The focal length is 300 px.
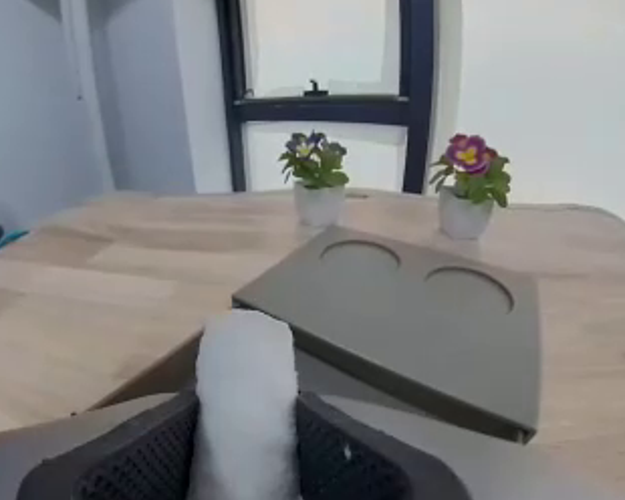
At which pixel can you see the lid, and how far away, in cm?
[418, 321], 23.5 cm

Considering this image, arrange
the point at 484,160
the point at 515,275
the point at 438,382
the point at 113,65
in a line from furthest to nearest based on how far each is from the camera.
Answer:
the point at 113,65, the point at 484,160, the point at 515,275, the point at 438,382

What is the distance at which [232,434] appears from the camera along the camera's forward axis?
89 millimetres

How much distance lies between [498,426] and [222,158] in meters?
1.538

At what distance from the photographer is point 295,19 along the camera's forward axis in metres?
1.110

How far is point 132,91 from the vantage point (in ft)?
4.399

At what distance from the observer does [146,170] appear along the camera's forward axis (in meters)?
1.554

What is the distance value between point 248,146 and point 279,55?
480 mm

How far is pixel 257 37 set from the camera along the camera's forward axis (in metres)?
1.229

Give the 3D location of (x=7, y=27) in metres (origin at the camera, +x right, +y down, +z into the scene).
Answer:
(-1.669, -1.324, 0.937)

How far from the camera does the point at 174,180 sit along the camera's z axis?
1444 mm

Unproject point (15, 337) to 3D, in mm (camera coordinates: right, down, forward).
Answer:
(-324, 103, 231)

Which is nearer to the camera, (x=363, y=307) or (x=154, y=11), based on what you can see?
(x=363, y=307)

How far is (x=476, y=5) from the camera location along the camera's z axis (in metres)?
0.815

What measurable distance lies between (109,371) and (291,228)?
35.0 centimetres

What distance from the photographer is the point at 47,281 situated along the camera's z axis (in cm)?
33.2

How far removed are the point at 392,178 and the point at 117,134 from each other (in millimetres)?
1613

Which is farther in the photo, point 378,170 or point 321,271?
point 378,170
